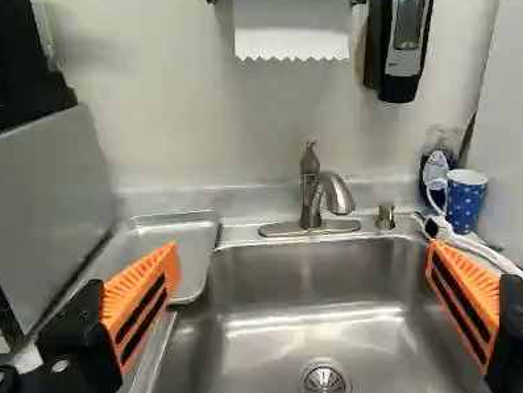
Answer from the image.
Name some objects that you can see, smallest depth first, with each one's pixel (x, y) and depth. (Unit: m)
- blue polka dot cup: [464, 190], 0.715 m
- metal faucet: [316, 183], 0.738 m
- metal tray: [195, 235], 0.773 m
- dish soap bottle: [438, 158], 0.790 m

